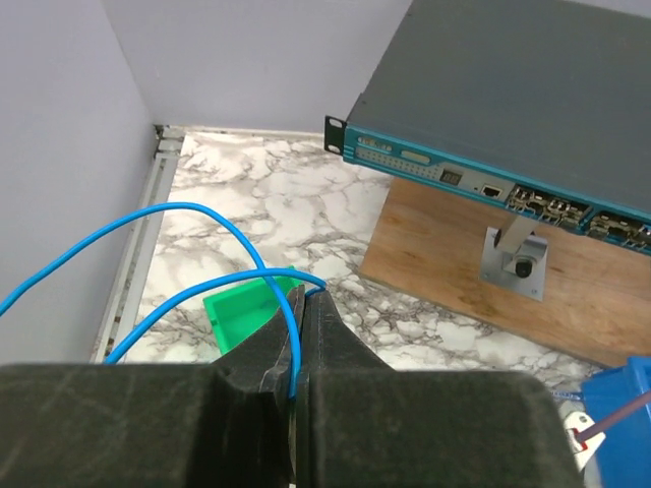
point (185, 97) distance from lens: 67.0 centimetres.
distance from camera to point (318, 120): 70.9 centimetres.
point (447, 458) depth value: 3.0 centimetres.
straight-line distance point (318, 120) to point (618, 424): 61.7 centimetres.
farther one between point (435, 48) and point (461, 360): Point (461, 360).
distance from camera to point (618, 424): 46.8 centimetres.
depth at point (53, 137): 45.0 centimetres.
